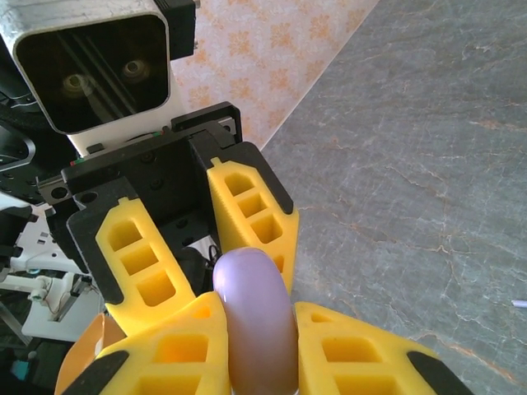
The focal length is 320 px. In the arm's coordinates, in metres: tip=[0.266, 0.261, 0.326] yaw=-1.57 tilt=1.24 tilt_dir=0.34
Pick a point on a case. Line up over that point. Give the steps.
Case: at (256, 322)
Where the gripper would land: (268, 315)
Gap right in the picture: about 0.007 m (measured parallel to the ground, though from here the point appears left of the landing spot)
Gap up in the picture: about -0.005 m
Picture right, in the arm's axes = (cos(yaw), sin(yaw)) = (cos(-1.57), sin(-1.57)) = (0.001, -1.000)
Picture up, in the arm's axes = (-sin(yaw), cos(yaw)) = (1.000, 0.001)
Move = gap right * picture right + gap up * picture up = 0.007 * (0.001, -1.000) + (-0.005) * (1.000, 0.001) = (-0.005, -0.007) m
Goal = tip + move = (0.266, 0.261) + (-0.005, -0.007) = (0.261, 0.254) m
Length of the move = sqrt((-0.005)^2 + (-0.007)^2) = 0.009 m
Lined up before the move (within 0.02 m)? 0.009 < 0.02, so yes
